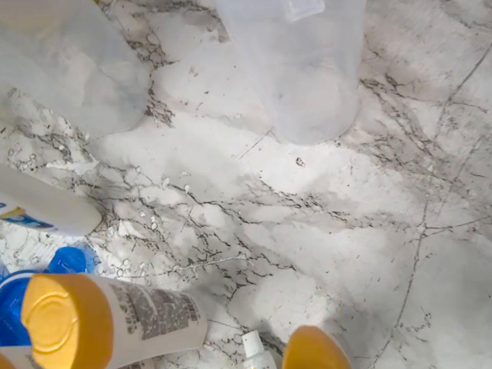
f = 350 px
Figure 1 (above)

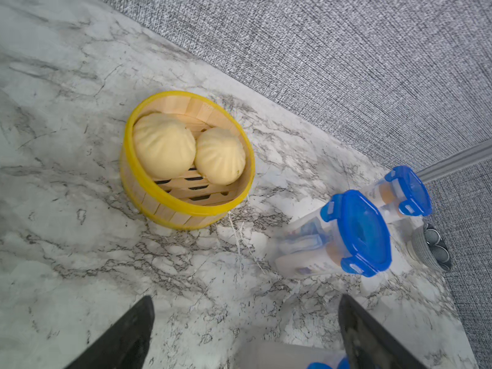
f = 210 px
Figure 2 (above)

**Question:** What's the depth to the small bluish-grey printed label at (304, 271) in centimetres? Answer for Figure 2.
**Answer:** 27.0 cm

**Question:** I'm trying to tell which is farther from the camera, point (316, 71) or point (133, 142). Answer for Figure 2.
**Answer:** point (316, 71)

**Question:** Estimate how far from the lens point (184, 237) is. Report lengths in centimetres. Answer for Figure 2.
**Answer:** 25.5 cm

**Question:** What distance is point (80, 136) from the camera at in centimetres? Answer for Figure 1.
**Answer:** 33.0 cm

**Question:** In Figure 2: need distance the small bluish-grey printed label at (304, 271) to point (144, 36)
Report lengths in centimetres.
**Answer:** 43.1 cm

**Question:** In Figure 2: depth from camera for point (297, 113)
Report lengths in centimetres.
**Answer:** 55.5 cm

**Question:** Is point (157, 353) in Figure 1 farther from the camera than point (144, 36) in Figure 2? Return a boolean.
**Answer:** false

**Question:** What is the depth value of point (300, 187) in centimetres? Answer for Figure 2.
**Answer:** 42.0 cm

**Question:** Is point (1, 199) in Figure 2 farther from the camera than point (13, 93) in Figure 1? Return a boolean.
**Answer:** false

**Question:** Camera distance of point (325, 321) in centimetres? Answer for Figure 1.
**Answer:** 22.2 cm

